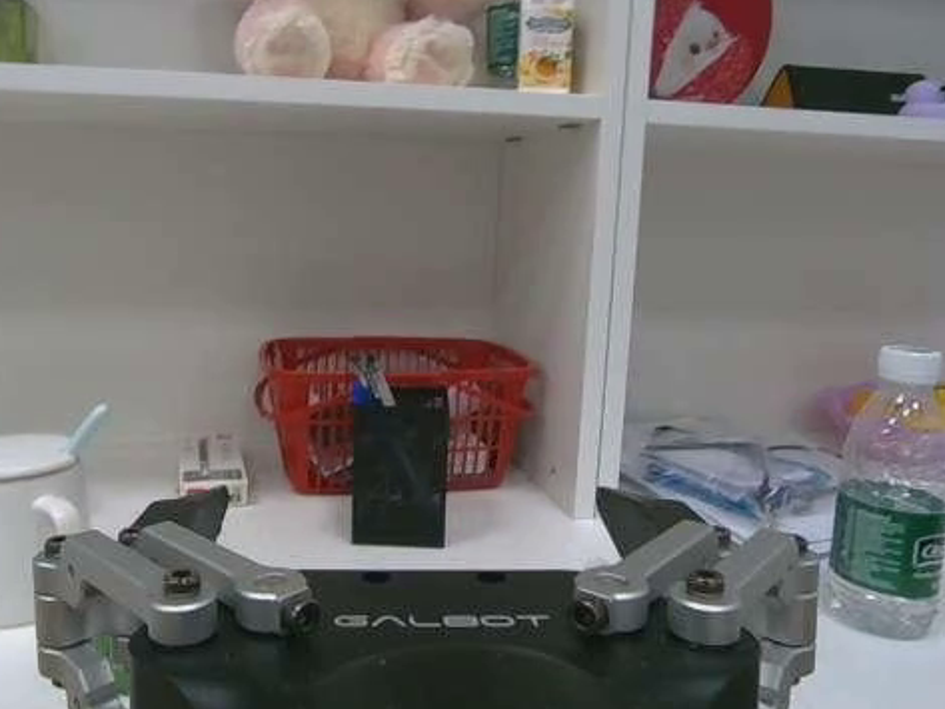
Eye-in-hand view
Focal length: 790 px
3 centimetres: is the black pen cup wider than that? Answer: Yes.
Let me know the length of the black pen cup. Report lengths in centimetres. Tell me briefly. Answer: 12.5 centimetres or so.
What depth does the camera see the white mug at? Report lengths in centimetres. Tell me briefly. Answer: Looks like 45.3 centimetres.
